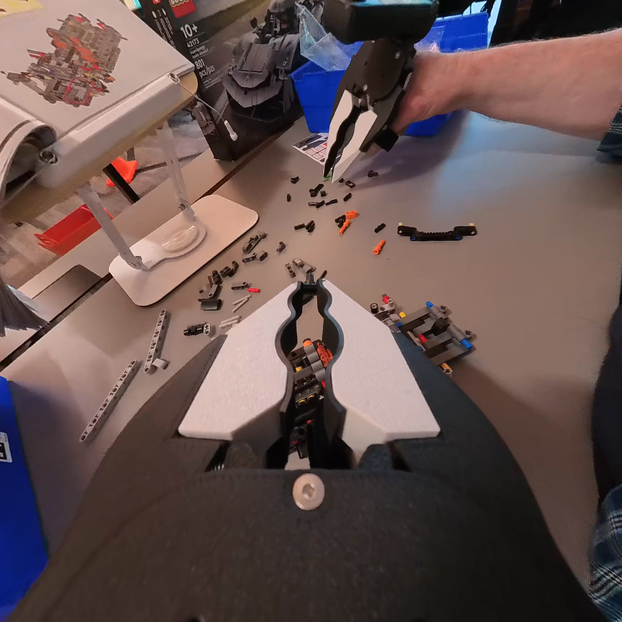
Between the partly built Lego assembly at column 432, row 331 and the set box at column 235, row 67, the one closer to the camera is the partly built Lego assembly.
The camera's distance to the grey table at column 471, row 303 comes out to 25.6 centimeters.
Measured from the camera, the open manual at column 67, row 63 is 26.4 centimeters away.
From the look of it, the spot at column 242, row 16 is 45.7 centimeters from the camera.
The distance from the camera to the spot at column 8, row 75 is 23.2 centimeters.
